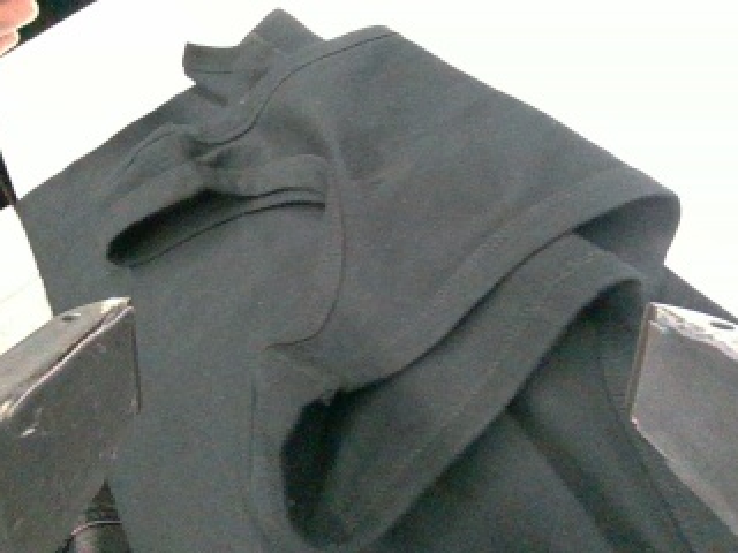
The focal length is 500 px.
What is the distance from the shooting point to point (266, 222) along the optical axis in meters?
0.248

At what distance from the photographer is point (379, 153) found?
8.75 inches

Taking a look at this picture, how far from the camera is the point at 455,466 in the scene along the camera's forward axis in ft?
0.555

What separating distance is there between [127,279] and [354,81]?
0.151 metres

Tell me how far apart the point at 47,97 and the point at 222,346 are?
11.82 inches

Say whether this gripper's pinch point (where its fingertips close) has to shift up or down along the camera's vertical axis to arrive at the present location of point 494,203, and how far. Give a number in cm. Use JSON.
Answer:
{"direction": "up", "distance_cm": 3.3}

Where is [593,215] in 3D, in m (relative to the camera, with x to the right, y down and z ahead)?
(0.075, -0.021, 0.174)

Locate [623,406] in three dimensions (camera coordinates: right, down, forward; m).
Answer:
(0.080, 0.041, 0.165)

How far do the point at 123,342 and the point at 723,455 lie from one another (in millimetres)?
93

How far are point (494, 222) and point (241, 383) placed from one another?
117 mm

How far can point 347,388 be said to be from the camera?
7.33 inches

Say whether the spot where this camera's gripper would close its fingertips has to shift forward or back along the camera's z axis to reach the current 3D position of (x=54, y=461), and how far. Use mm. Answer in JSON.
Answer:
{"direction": "back", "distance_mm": 51}

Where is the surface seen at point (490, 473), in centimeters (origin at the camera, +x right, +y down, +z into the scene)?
(3.9, 6.4, 16.6)

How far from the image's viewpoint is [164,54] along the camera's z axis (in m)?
0.365

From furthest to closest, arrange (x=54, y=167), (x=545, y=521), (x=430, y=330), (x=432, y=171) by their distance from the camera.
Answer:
(x=54, y=167) → (x=432, y=171) → (x=430, y=330) → (x=545, y=521)

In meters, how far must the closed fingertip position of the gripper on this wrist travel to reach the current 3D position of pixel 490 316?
0.076

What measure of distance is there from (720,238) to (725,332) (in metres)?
0.142

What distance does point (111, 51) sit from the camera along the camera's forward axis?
0.387 metres

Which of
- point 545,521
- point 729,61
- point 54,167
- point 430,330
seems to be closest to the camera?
point 545,521

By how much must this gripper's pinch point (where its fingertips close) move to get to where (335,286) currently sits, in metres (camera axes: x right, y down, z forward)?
(-0.014, -0.002, 0.094)

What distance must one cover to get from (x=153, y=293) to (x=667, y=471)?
0.714 ft

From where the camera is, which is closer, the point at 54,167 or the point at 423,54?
the point at 423,54

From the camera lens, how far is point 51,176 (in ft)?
1.029

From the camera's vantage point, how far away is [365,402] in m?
0.186

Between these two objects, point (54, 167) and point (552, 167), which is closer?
point (552, 167)

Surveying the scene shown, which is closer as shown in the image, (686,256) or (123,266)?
(686,256)

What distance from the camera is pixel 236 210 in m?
0.256
